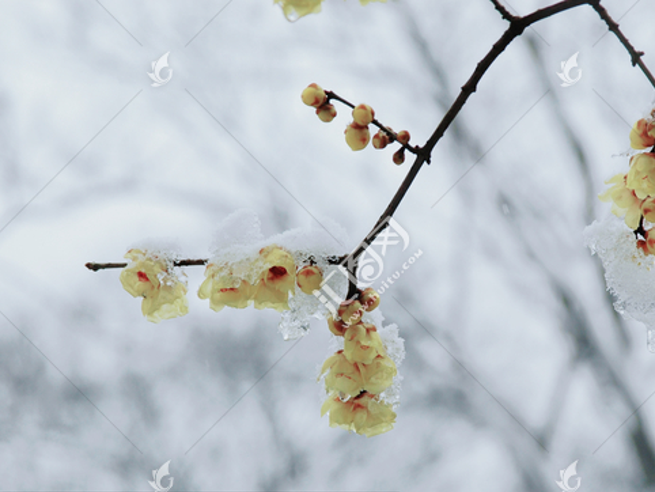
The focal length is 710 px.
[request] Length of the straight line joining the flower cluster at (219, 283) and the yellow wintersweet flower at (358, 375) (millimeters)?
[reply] 53
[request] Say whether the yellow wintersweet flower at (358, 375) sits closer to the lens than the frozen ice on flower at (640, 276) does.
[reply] Yes
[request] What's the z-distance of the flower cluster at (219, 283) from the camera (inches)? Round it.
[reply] 9
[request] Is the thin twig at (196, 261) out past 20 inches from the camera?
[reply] No
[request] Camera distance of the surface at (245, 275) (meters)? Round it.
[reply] 0.22
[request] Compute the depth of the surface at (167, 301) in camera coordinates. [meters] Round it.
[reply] 0.24
